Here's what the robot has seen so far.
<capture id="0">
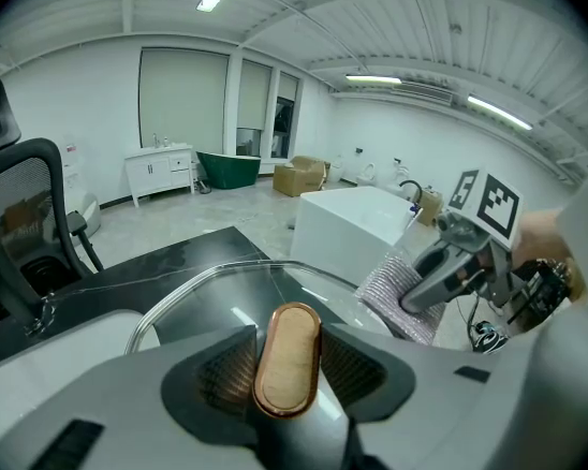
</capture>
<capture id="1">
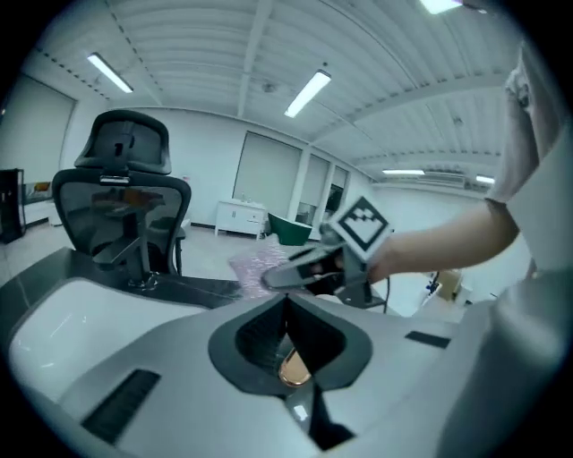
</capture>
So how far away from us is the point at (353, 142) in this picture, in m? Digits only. 2.84
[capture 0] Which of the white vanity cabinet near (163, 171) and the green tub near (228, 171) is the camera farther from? green tub
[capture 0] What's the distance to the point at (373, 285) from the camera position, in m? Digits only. 0.19
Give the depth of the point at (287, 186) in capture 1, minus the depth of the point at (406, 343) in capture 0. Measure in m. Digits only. 3.56
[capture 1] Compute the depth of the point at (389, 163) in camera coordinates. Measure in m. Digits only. 2.81
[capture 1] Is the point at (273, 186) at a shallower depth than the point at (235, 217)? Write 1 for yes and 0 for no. 0
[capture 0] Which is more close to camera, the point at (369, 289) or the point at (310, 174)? point at (369, 289)
